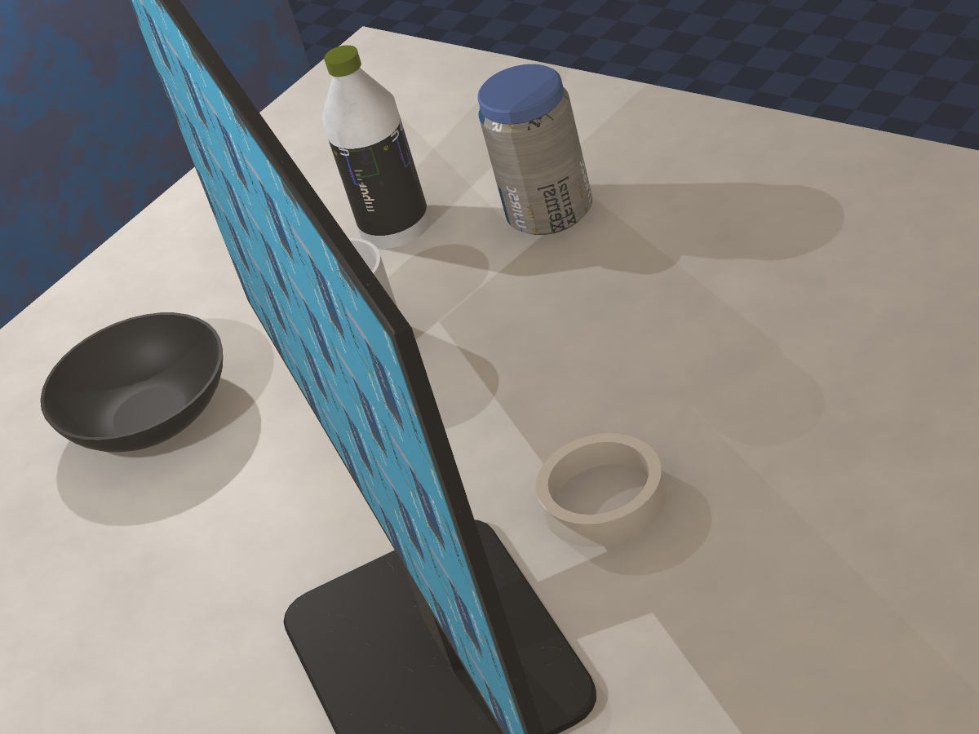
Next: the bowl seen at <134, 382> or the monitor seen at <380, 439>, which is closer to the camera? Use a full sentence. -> In the depth comparison of the bowl seen at <134, 382> and the monitor seen at <380, 439>, the closer one is the monitor.
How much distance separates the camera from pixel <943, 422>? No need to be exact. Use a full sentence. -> Seen from the camera, pixel <943, 422> lies at a depth of 1.4 m.
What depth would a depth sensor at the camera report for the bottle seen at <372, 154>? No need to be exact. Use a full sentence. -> The z-distance from the camera to the bottle seen at <372, 154> is 1.6 m.
